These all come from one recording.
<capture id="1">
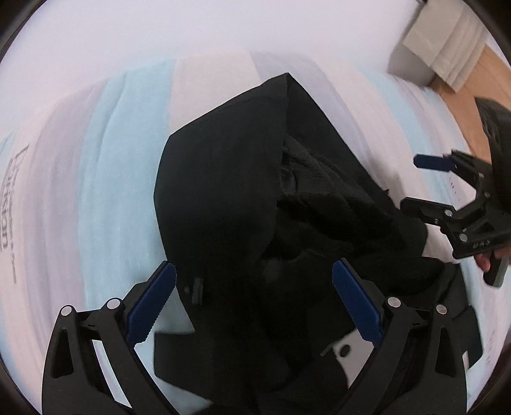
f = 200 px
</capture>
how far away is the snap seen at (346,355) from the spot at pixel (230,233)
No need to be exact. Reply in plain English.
Estimated: 158 millimetres.
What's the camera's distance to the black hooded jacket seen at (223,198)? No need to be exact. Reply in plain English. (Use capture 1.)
Roughly 141 millimetres.
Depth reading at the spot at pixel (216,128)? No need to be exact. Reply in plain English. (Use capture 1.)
I'd estimate 139 millimetres.
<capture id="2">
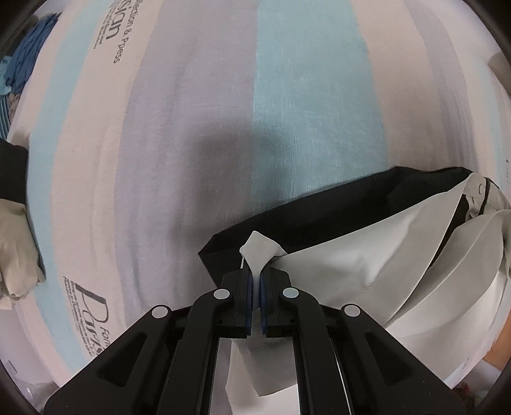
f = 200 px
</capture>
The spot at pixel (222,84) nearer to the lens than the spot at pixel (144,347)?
nope
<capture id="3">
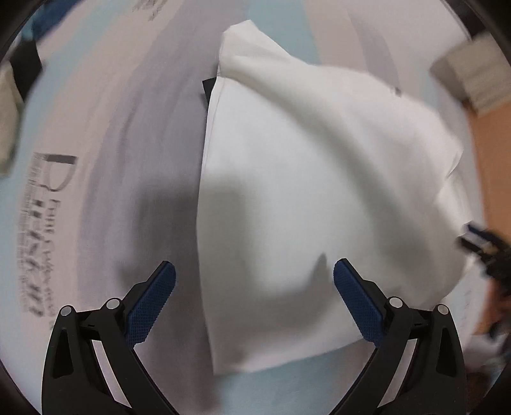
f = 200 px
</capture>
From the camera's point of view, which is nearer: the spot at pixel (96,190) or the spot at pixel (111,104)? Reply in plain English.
The spot at pixel (96,190) is in front.
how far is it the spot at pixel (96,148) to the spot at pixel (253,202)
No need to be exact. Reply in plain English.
Roughly 169 millimetres.
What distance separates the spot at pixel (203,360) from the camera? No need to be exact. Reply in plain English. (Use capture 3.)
132 millimetres or so.
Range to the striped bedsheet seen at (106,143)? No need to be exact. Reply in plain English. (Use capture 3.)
Maybe 149 millimetres.
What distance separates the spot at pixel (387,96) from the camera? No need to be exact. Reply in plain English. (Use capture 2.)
Roughly 157 millimetres from the viewpoint.
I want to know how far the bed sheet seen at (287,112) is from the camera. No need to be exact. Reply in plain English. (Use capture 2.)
166 millimetres or so.
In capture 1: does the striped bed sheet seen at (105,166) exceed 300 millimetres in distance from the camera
nope
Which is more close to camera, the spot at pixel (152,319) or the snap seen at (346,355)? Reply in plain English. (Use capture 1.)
The spot at pixel (152,319).
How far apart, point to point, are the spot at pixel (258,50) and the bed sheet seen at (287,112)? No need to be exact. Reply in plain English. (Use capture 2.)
I get 85 millimetres.
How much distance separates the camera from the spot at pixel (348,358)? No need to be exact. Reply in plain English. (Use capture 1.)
130 millimetres from the camera.
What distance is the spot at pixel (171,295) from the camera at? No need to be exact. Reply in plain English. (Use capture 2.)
Roughly 167 millimetres from the viewpoint.
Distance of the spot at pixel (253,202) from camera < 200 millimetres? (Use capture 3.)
yep
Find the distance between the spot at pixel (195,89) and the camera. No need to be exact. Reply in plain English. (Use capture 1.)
Roughly 242 millimetres.
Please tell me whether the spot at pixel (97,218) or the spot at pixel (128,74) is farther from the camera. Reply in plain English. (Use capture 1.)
The more distant is the spot at pixel (128,74).
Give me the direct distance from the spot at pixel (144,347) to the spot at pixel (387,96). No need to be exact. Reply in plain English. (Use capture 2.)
Approximately 276 millimetres.
